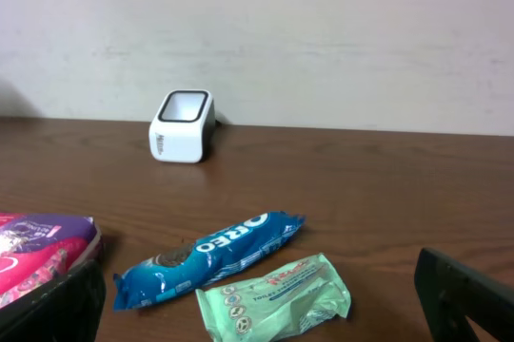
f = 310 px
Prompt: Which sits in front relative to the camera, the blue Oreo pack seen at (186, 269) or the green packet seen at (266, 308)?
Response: the green packet

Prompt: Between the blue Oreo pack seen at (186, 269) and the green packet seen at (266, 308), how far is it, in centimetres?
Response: about 8.2cm

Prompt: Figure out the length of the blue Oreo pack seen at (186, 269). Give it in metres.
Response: about 0.188m

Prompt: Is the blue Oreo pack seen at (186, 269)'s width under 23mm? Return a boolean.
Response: false

